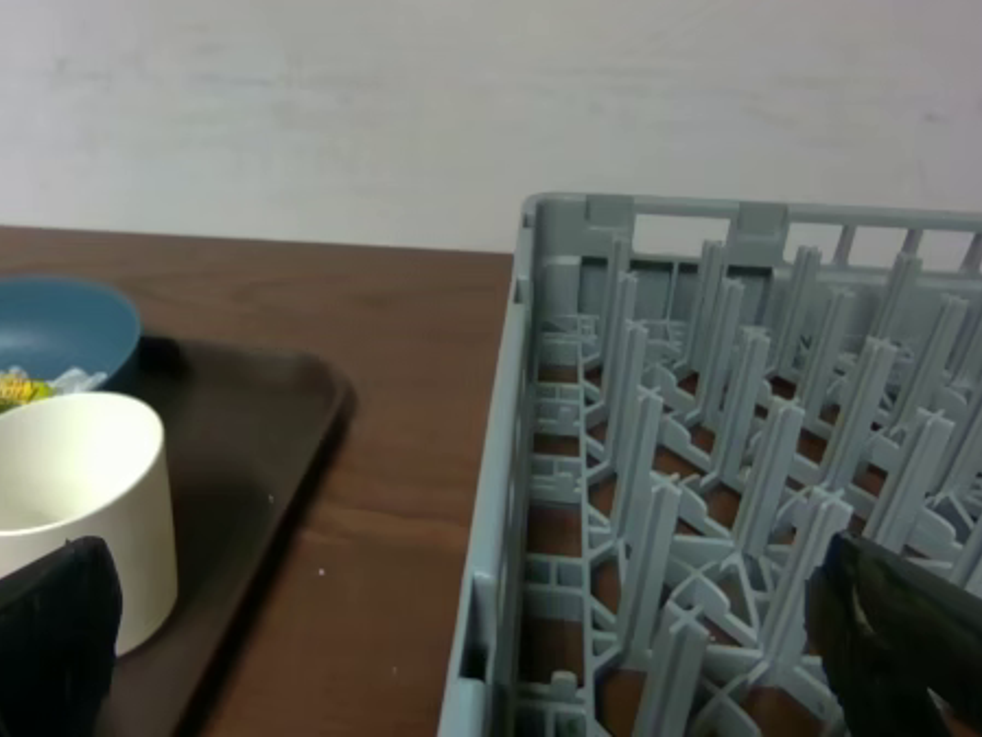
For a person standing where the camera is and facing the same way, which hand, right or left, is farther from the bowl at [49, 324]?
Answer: Right
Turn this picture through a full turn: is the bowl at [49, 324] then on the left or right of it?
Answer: Left
